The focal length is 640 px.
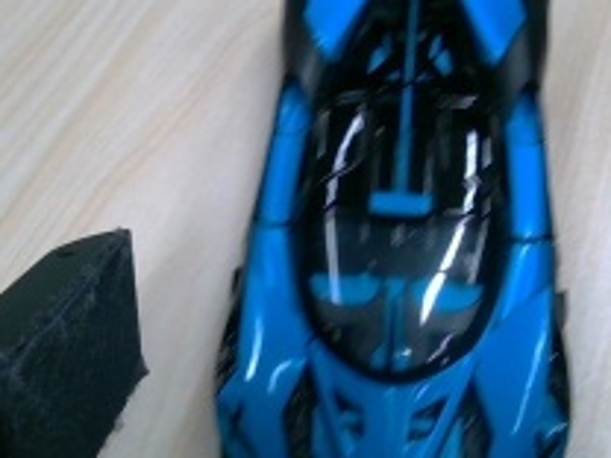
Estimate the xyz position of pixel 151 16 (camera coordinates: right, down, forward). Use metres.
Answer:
(-0.049, -0.067, 0.203)

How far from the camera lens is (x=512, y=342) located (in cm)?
11.7

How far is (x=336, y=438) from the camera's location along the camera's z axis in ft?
0.389

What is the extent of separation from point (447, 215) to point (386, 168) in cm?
1.6

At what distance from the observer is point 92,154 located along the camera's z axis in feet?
0.590

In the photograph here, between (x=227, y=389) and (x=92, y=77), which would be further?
(x=92, y=77)

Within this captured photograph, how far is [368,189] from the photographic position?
13.1 cm

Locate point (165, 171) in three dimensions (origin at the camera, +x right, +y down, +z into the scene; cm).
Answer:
(-3.8, -1.6, 17.4)

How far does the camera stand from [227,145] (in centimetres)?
17.7

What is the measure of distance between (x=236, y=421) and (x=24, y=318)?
0.060 m

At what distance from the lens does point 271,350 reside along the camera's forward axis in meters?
0.125

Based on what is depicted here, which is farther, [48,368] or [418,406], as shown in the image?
[418,406]

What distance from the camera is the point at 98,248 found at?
0.089 metres

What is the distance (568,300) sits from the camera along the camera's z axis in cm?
14.6

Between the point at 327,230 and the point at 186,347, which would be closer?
the point at 327,230

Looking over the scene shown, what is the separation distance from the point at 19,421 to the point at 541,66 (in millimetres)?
119

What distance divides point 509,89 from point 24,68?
14.6cm

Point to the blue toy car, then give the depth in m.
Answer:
(403, 256), 0.126 m
